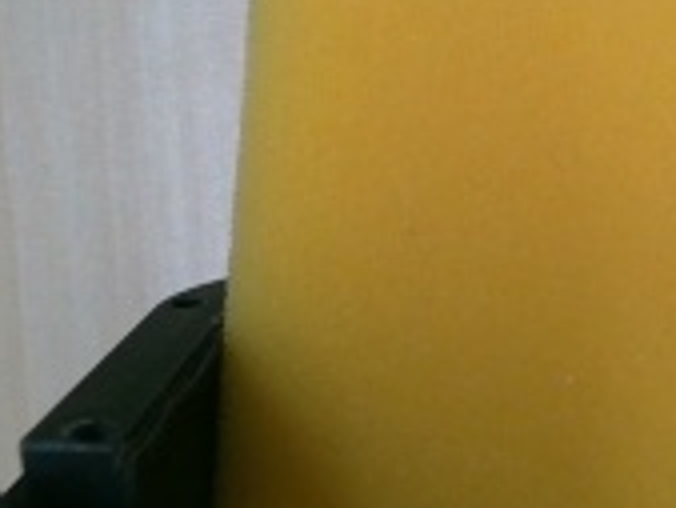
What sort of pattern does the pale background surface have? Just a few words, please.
Faint vertical streaks
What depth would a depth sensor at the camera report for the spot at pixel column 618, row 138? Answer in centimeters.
Maybe 6.8cm.
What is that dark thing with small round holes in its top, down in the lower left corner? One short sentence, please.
It looks like part of the gripper, probably a finger or jaw.
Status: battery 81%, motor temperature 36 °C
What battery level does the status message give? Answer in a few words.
81%
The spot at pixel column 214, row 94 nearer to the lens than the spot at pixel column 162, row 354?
No
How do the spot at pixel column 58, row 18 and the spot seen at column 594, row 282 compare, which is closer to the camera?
The spot seen at column 594, row 282, by the look of it.
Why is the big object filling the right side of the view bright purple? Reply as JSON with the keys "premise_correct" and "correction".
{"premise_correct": false, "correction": "The big object on the right is yellow-orange, not purple."}
